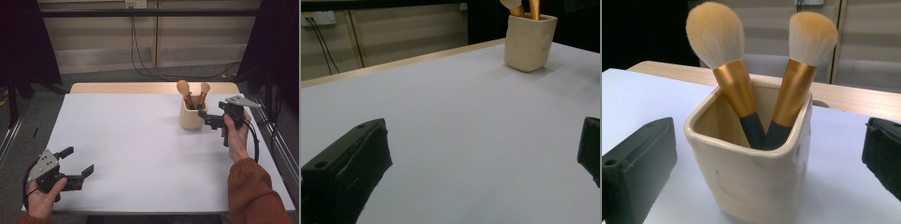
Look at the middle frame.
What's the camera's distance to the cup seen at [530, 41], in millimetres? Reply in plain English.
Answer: From the viewpoint of this photo, the cup seen at [530, 41] is 397 mm away.
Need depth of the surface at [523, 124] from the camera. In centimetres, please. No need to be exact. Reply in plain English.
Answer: The distance from the camera to the surface at [523, 124] is 29 cm.
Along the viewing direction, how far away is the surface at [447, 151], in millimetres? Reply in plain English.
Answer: The distance between the lens and the surface at [447, 151] is 242 mm.
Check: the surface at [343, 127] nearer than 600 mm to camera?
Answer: Yes
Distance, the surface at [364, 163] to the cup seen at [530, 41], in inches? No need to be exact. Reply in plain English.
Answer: The Euclidean distance from the surface at [364, 163] to the cup seen at [530, 41] measures 16 in.
